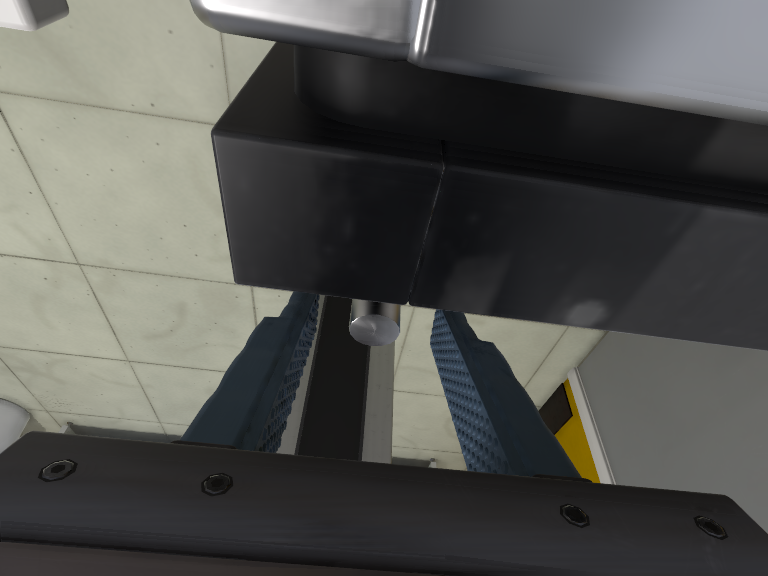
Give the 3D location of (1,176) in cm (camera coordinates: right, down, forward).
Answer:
(-102.1, -29.8, 112.2)

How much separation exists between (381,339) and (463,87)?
0.11 meters

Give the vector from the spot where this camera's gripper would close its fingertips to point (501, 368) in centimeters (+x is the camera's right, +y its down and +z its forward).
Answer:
(4.4, 1.4, -6.5)

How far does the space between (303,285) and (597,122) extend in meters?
0.08

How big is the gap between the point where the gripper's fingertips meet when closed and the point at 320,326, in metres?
0.71

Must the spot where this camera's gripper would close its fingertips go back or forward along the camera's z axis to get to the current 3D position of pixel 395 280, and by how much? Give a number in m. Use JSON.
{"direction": "back", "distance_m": 0.093}

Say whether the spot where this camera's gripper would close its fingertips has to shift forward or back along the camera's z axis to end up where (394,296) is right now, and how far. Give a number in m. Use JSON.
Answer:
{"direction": "back", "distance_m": 0.089}

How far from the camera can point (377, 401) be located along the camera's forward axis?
0.80m

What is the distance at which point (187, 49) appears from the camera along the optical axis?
0.88m

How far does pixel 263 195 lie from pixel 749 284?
12.6 cm

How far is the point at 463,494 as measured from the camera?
71 millimetres

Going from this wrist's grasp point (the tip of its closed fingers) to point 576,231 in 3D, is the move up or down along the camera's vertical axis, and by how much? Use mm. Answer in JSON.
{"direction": "up", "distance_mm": 27}

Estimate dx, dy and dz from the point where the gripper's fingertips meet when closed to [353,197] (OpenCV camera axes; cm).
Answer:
(-0.3, -3.4, -11.2)

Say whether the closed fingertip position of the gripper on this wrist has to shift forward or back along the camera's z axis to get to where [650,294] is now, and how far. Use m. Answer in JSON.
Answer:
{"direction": "back", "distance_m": 0.093}

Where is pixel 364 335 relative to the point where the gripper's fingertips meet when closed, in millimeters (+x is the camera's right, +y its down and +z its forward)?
(-4, 7, -27)

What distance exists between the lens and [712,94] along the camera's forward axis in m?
0.07

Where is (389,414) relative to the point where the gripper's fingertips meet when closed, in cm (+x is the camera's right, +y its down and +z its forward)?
(1.4, 22.2, 57.5)

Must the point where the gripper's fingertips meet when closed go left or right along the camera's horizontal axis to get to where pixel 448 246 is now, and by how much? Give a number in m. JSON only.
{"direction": "right", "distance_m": 0.020}

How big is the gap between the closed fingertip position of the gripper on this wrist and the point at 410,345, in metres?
1.39

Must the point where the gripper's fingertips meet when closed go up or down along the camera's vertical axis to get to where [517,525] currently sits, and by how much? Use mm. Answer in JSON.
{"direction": "down", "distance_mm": 24}
